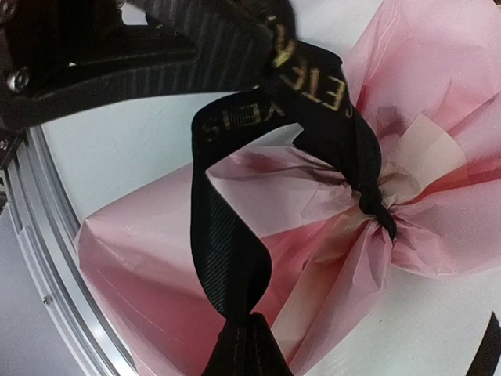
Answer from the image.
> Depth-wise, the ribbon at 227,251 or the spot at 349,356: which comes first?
The ribbon at 227,251, it seems.
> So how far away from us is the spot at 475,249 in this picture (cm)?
The camera is 9 centimeters from the spot at 475,249.
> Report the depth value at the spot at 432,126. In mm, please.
Maybe 93 millimeters.
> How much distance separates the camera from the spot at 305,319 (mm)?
Roughly 101 millimeters.
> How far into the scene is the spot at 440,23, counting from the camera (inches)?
Depth: 4 inches.
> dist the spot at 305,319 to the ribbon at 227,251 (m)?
roughly 0.05 meters
